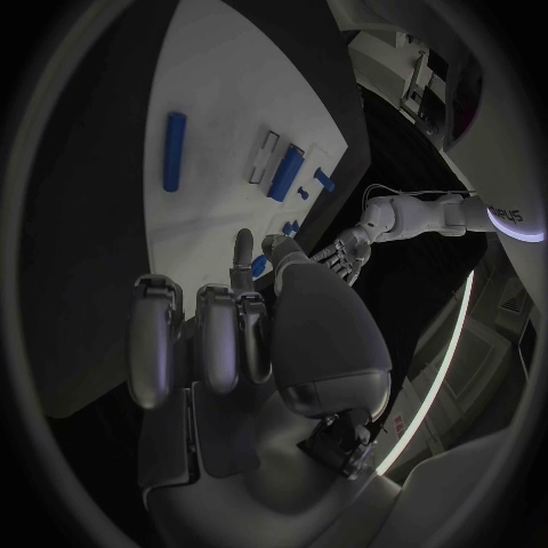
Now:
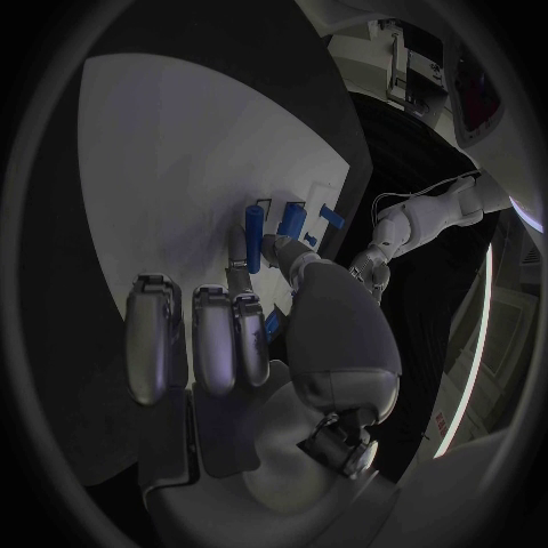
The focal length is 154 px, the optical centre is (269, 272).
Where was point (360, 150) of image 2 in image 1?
[360, 137]
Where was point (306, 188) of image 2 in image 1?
[306, 145]
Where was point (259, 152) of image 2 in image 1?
[276, 98]
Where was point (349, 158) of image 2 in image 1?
[349, 139]
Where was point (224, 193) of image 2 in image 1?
[245, 116]
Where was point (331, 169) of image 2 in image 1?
[331, 140]
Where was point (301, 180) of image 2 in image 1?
[304, 136]
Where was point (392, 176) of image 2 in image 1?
[389, 179]
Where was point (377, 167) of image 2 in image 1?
[376, 166]
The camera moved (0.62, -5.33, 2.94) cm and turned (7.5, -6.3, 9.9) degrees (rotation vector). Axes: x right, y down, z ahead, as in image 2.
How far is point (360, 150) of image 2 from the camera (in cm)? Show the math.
Same point in image 1: (360, 137)
Lens distortion: too large to triangulate
Depth ≈ 31.2 cm
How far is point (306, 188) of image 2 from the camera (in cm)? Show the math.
Same point in image 1: (306, 145)
Lens distortion: too large to triangulate
Depth ≈ 20.0 cm
